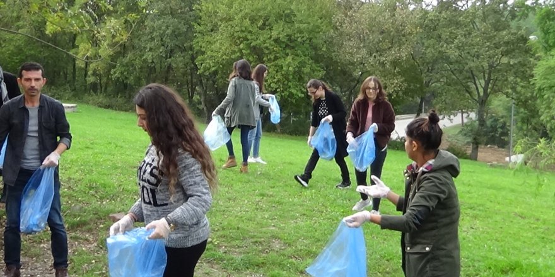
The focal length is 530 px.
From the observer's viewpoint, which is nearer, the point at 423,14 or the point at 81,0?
the point at 81,0

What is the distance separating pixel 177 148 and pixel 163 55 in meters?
29.3

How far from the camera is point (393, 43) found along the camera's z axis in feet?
85.6

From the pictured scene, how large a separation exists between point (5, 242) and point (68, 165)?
197 inches

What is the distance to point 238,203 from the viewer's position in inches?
271

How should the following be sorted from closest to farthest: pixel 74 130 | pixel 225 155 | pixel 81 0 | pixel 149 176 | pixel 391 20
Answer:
1. pixel 149 176
2. pixel 81 0
3. pixel 225 155
4. pixel 74 130
5. pixel 391 20

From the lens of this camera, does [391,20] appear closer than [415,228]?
No

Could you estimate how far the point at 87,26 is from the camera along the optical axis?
640 centimetres

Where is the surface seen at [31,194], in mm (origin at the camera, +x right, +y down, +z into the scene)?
(-1895, 436, 4121)

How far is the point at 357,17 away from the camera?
26312mm

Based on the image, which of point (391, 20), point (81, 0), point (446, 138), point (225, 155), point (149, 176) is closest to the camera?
point (149, 176)

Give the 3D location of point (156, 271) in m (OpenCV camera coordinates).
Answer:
(-0.64, 0.70, 2.82)

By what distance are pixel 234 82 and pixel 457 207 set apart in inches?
215

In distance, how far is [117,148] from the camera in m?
11.7

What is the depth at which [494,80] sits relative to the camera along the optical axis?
28.3 meters

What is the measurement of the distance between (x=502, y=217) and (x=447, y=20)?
22.2 meters

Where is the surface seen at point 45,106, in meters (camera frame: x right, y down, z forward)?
(-1.79, -0.25, 4.12)

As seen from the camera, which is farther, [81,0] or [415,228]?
[81,0]

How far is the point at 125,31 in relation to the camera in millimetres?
6703

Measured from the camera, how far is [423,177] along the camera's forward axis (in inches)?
112

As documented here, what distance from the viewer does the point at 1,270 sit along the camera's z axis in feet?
15.0

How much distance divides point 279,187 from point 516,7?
921 inches

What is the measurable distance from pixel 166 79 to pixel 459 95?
18.0 meters
